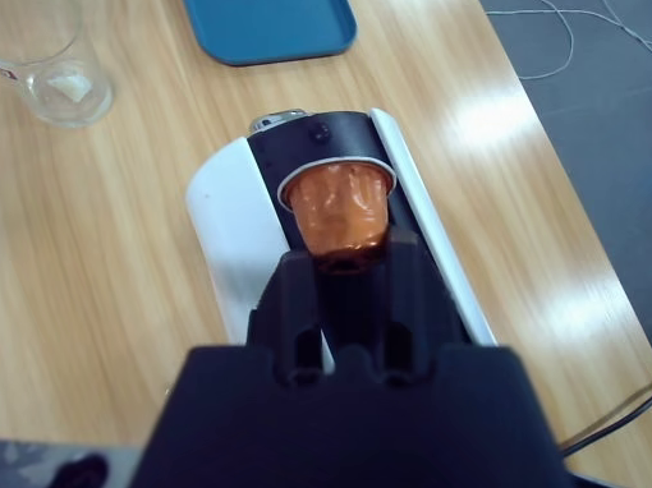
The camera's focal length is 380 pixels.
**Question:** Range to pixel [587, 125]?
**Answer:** 1.504 meters.

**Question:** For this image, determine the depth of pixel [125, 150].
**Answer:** 0.352 meters.

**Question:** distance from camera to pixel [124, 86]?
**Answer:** 0.369 meters.

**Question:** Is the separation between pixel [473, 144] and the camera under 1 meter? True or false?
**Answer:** True.

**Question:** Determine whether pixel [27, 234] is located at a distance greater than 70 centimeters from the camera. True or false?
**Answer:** False.

